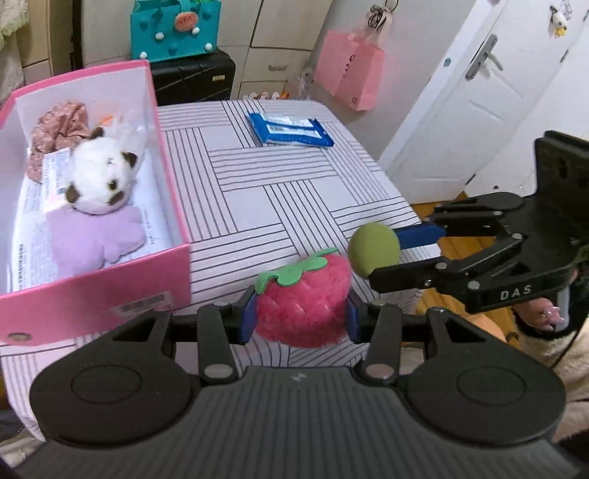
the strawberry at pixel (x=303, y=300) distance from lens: 14 cm
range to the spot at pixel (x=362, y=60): 87 cm
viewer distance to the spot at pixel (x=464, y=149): 120 cm
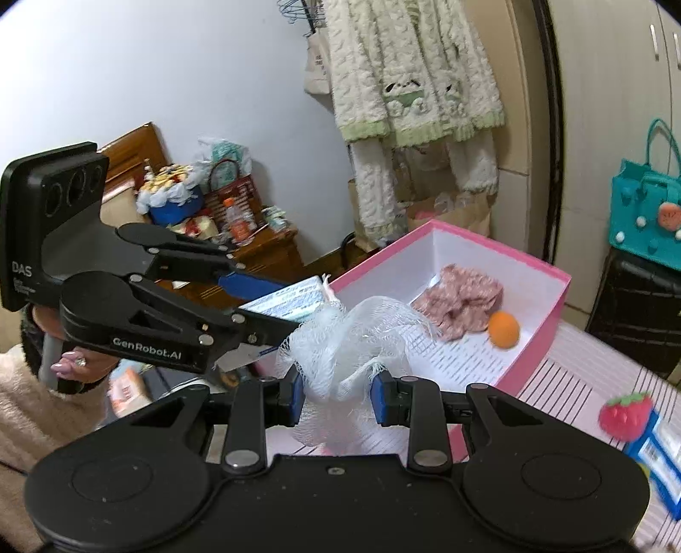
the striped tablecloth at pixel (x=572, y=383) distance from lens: 28 cm
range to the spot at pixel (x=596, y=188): 71 cm
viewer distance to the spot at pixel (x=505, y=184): 111 cm
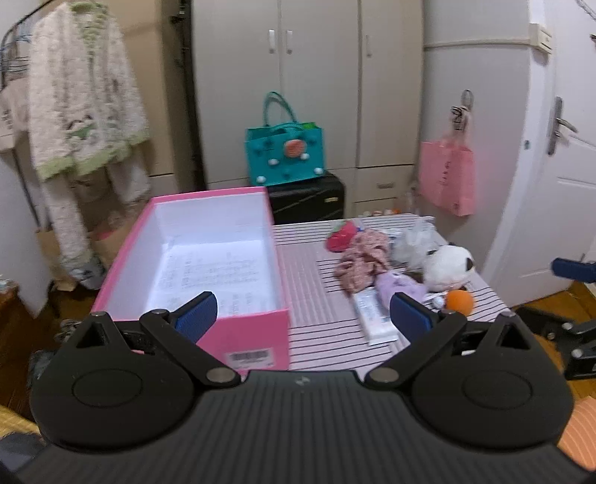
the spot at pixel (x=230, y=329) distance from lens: 23 cm
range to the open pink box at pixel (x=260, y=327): 24 cm
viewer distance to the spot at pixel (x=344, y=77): 107 cm
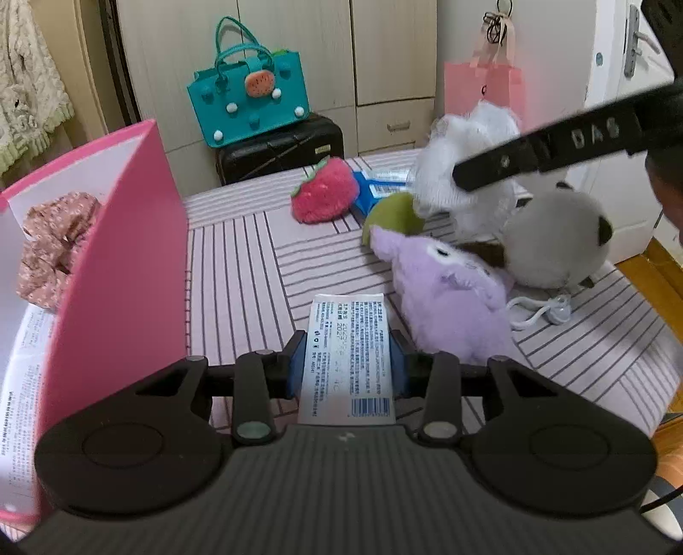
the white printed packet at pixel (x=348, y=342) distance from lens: 15 cm
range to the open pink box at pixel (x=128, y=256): 13 cm
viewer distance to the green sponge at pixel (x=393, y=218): 23 cm
